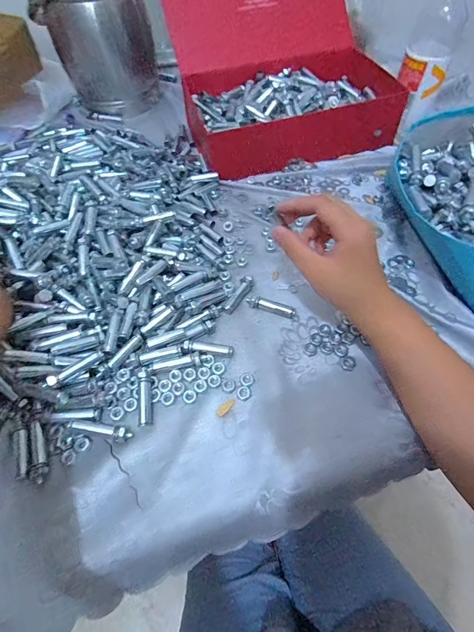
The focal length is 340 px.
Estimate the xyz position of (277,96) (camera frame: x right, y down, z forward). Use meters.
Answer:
(0.061, -0.327, 0.510)

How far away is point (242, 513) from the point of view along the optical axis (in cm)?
29.0

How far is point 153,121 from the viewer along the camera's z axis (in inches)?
24.03

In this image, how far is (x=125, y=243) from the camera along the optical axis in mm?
416

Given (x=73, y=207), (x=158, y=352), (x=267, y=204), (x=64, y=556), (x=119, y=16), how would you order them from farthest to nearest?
(x=119, y=16), (x=267, y=204), (x=73, y=207), (x=158, y=352), (x=64, y=556)

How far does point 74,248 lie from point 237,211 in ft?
0.705

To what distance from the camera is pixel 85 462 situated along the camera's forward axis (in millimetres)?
301

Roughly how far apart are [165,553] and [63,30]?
720 mm

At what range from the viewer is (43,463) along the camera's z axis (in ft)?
0.979

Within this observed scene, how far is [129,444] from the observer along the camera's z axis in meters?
0.308

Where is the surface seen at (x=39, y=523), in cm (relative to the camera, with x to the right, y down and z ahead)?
(-15.9, 16.7, 27.6)

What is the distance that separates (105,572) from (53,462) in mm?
98

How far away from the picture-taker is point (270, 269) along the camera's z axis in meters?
0.418

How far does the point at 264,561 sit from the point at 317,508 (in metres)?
0.249

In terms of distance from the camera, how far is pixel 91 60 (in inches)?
22.50

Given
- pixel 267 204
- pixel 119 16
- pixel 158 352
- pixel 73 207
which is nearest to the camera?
pixel 158 352

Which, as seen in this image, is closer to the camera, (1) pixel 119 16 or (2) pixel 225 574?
(2) pixel 225 574

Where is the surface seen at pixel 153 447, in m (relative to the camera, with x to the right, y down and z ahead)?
(-0.075, 0.119, 0.309)

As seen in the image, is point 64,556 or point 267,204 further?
point 267,204

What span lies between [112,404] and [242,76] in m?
0.554

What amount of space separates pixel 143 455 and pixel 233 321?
15.9 centimetres

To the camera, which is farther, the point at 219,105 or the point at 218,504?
the point at 219,105

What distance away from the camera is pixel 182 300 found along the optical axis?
0.369 metres
